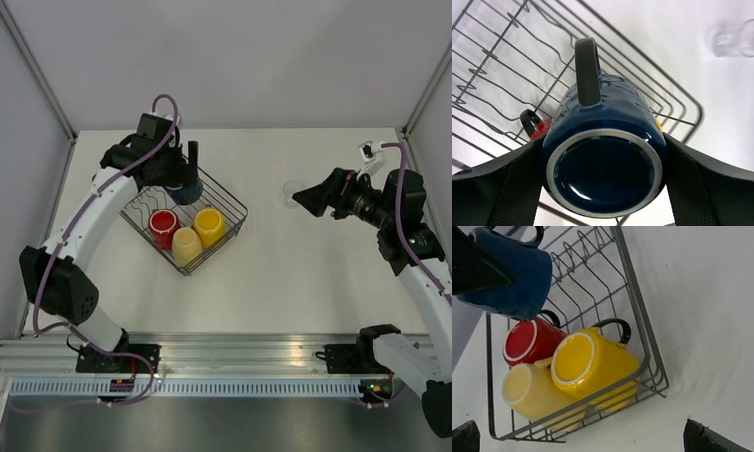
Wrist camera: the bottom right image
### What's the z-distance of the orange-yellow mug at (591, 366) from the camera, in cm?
~41 centimetres

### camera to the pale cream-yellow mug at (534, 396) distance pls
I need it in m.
~0.43 metres

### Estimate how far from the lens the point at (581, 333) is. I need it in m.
~0.44 metres

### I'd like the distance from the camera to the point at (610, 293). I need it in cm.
~60 centimetres

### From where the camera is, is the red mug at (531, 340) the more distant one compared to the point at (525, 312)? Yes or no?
yes

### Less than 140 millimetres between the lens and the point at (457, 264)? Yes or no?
no

